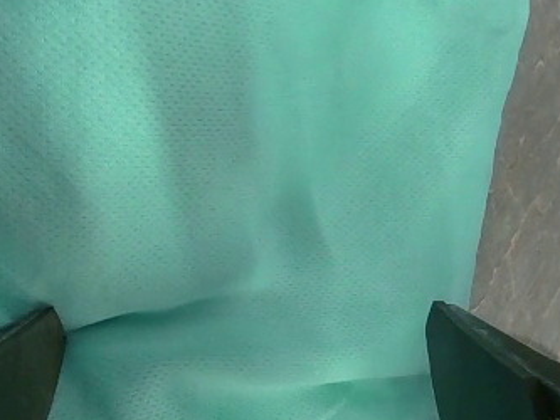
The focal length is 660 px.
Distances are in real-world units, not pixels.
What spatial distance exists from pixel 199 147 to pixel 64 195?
3.1cm

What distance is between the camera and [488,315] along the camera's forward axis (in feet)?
1.097

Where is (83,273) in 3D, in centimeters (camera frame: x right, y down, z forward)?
(-4.1, 1.3, 13.4)

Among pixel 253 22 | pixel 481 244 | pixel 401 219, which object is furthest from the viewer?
pixel 481 244

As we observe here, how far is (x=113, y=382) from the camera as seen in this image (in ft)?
0.477

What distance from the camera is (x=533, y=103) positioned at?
1.164ft

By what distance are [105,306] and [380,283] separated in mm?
86

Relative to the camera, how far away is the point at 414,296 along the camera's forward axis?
20.4 cm

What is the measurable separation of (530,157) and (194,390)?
263 millimetres

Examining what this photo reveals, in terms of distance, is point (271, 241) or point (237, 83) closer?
point (237, 83)

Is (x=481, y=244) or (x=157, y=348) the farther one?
(x=481, y=244)

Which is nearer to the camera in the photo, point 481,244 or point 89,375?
point 89,375

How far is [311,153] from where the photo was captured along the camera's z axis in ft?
0.563

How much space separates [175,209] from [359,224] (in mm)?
65

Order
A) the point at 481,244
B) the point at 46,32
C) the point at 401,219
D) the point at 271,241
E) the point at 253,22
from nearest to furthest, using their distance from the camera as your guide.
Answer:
1. the point at 46,32
2. the point at 253,22
3. the point at 271,241
4. the point at 401,219
5. the point at 481,244

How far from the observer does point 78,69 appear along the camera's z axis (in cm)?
11.9

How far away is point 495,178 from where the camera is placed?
0.327m

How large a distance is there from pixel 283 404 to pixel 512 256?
21.4 centimetres

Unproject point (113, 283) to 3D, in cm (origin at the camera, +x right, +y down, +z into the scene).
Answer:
(-3.6, 1.6, 13.9)

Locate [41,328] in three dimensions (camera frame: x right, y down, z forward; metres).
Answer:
(-0.051, 0.025, 0.136)

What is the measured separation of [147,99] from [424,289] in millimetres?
115

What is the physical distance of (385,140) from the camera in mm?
187

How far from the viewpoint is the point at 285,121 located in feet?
0.523
